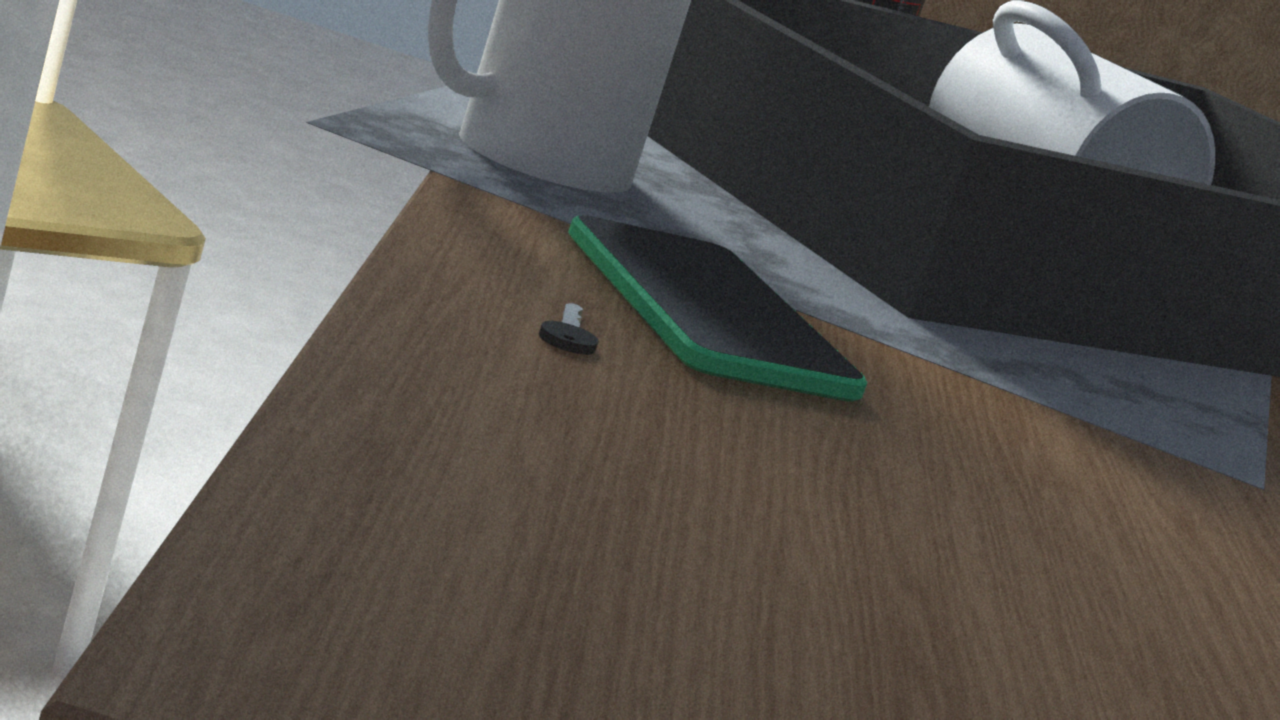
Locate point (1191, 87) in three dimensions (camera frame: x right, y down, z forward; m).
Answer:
(0.315, -0.156, 1.326)

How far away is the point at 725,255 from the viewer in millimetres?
883

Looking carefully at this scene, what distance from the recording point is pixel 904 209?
3.034 ft

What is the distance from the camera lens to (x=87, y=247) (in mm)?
2049

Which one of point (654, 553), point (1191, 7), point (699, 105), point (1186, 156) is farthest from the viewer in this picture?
point (1191, 7)

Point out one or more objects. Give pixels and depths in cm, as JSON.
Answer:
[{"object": "key", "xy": [569, 333], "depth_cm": 74.0}]

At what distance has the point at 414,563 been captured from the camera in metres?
0.539

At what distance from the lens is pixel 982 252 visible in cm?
91.9

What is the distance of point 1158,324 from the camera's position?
0.980 metres

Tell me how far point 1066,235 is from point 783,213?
0.412ft

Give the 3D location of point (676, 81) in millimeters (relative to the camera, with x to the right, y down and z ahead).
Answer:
(17, -129, 1079)

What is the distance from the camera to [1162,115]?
3.744 feet

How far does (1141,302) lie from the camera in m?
0.971

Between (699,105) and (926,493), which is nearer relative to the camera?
(926,493)

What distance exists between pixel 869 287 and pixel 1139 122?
0.289 metres

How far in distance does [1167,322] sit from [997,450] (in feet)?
0.761

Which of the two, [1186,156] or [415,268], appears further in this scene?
[1186,156]

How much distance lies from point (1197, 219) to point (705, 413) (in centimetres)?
33.5
